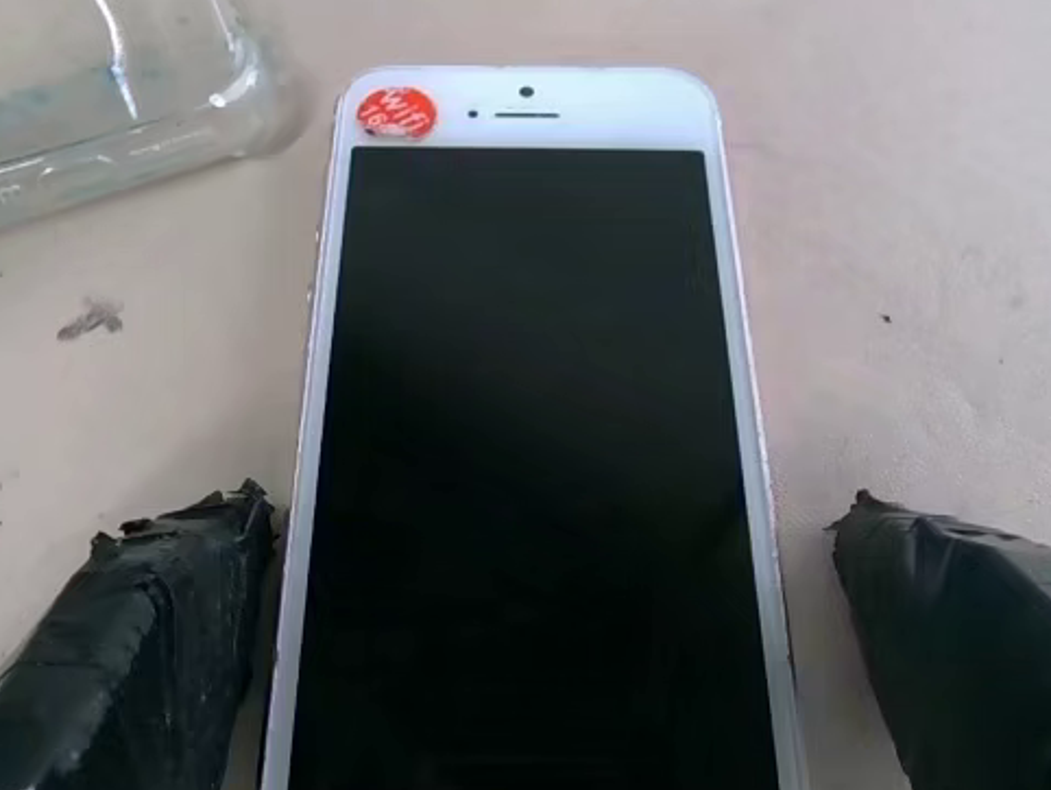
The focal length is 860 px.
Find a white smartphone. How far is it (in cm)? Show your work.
Location: (526, 511)
Edge pixels: (291, 527), (770, 527)
Size in the image = 770 - 291 = 479 px
Real size ~ 5.1 cm
Depth = focal length * real size / size in the image = 860 * 5.1 / 479 = 9.2 cm
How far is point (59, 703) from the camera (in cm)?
5.8
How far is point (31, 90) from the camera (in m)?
0.127
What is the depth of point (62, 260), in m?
0.116
